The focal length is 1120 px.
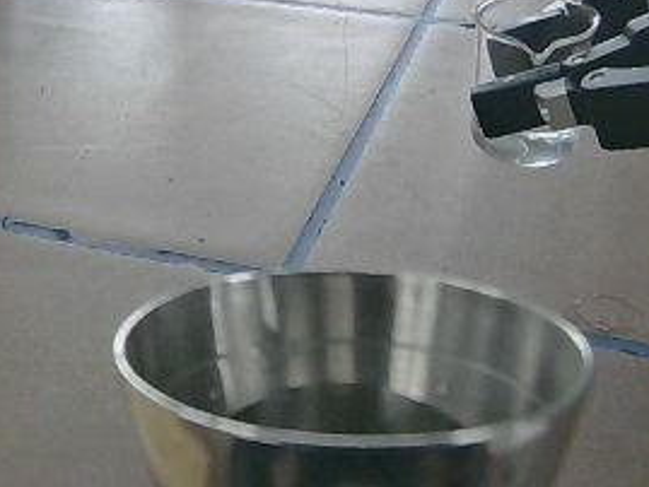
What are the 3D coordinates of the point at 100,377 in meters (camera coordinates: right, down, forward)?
(-0.108, 0.064, 0.544)

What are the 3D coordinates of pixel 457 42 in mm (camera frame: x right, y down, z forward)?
(107, -163, 903)

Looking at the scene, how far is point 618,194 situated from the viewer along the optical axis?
2.317 feet

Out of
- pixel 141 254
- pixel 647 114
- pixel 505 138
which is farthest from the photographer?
pixel 141 254

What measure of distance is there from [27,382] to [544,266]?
286mm

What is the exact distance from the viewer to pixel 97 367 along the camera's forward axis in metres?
0.549

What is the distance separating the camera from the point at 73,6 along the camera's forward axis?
0.949m

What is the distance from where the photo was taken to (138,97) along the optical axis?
802 millimetres

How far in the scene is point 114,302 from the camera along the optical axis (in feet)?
1.951

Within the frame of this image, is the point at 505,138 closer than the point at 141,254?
Yes

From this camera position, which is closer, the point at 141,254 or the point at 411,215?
the point at 141,254

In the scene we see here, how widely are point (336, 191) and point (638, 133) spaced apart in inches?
10.88

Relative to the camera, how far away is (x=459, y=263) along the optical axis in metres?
0.637

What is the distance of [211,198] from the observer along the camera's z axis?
686 millimetres

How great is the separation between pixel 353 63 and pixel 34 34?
26.4cm

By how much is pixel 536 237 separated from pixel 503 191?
54 millimetres

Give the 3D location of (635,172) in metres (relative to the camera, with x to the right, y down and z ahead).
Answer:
(0.198, -0.046, 0.730)

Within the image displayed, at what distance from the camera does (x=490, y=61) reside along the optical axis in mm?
503

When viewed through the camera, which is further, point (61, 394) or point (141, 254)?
point (141, 254)

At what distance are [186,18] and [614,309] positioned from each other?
0.480 metres

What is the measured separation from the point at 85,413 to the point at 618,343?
0.870 feet

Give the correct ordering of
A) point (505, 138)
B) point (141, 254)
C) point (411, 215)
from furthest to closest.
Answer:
point (411, 215) > point (141, 254) > point (505, 138)

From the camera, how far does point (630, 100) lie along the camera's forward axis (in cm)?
43.5
